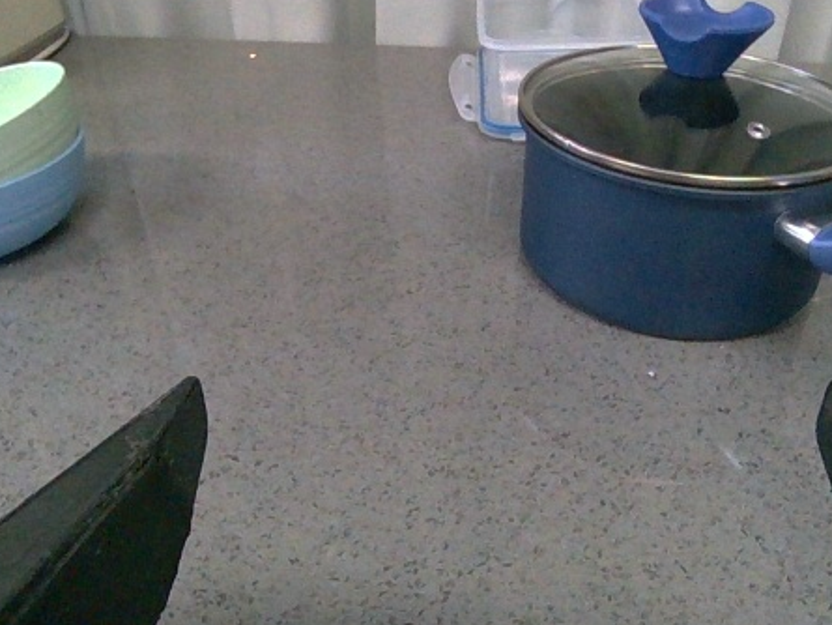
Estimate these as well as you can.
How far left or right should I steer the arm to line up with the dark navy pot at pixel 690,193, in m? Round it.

0.09 meters right to line up with the dark navy pot at pixel 690,193.

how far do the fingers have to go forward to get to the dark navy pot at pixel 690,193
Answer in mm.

Approx. 190 millimeters.

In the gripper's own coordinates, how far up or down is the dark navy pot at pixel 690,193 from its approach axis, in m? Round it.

The TCP, moving up or down in the gripper frame to center on the dark navy pot at pixel 690,193, needs to go 0.07 meters down.

